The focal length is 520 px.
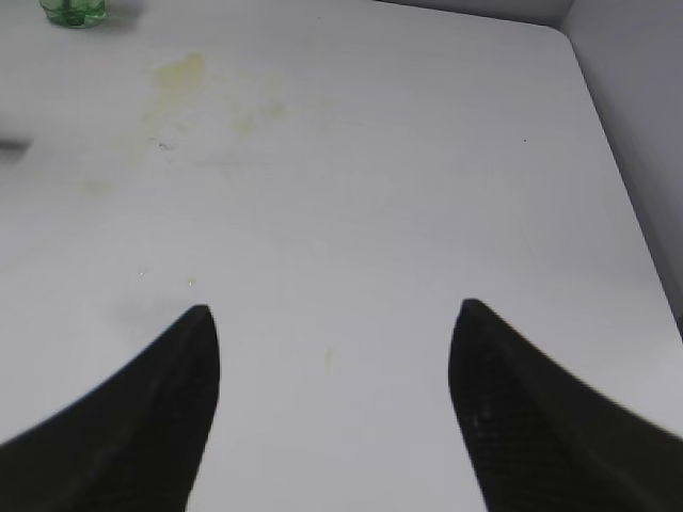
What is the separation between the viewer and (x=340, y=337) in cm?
34.7

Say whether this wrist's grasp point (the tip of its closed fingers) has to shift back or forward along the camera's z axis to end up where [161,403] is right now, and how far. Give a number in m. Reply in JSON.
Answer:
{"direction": "back", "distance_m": 0.036}

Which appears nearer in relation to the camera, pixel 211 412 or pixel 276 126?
pixel 211 412

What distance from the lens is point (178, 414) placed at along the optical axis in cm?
9.3

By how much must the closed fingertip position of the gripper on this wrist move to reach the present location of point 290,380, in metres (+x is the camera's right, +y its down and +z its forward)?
(-0.032, 0.064, 0.204)

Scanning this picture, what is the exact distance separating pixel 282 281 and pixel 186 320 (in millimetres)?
261

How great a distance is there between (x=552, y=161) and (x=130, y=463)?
1.552 ft

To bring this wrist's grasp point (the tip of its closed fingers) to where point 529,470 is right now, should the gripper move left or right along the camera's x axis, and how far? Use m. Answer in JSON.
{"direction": "right", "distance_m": 0.030}

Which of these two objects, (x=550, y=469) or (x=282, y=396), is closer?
(x=550, y=469)

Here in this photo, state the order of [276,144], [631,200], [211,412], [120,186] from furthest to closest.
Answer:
[631,200]
[276,144]
[120,186]
[211,412]

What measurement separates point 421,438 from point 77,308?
23.1cm

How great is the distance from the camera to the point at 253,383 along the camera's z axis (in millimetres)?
322

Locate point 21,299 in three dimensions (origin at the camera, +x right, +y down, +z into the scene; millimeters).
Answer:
(-206, 40, 338)

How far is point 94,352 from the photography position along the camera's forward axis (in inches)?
12.71

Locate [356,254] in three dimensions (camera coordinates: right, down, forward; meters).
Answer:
(0.010, 0.013, 0.390)

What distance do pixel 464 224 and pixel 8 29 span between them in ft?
1.544

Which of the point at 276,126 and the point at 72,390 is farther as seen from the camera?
the point at 276,126

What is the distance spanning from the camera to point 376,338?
349 mm

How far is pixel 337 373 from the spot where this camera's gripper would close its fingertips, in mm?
219

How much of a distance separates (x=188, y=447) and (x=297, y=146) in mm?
373

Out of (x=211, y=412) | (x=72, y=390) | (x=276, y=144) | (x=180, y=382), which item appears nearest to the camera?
(x=180, y=382)

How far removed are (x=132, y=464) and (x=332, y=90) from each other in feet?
1.536

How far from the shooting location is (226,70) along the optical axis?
50.7 centimetres

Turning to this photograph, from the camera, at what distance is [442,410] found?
1.066ft

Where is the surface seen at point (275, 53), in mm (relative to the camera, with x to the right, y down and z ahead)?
(-69, -185, 533)

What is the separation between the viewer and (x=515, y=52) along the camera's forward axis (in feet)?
1.921

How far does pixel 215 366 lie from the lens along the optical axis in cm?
11.7
